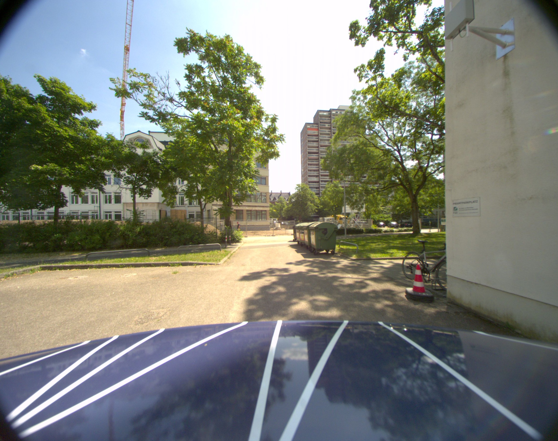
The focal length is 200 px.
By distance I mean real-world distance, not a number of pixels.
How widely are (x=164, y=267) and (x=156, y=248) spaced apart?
22.3 feet

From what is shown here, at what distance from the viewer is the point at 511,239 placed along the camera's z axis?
2.50 metres

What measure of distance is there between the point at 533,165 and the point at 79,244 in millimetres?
15910

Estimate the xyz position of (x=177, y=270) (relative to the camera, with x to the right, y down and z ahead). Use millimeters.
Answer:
(-3429, 1606, 6576)

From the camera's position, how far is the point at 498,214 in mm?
2623

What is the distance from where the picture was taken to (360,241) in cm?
1374

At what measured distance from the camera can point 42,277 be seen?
6.16m

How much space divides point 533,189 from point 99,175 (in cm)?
1747

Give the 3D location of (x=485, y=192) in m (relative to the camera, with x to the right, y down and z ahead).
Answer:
(2.89, -0.42, 2.76)

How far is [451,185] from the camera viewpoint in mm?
3256

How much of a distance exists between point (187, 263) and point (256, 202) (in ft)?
125

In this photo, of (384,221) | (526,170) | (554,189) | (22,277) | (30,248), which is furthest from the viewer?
(384,221)

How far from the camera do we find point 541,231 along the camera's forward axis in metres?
2.23

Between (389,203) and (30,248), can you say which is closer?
(30,248)

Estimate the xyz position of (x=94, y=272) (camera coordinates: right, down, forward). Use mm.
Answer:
(-6048, 1625, 6391)

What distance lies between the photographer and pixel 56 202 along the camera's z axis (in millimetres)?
10391

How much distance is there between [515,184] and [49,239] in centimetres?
1698

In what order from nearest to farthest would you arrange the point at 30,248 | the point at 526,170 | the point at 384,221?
the point at 526,170 < the point at 30,248 < the point at 384,221

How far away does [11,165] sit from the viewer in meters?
10.6

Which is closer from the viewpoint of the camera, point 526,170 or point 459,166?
point 526,170

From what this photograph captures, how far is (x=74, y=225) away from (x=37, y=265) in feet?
15.4

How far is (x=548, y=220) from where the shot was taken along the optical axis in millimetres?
2181

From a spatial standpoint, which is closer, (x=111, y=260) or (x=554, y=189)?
(x=554, y=189)
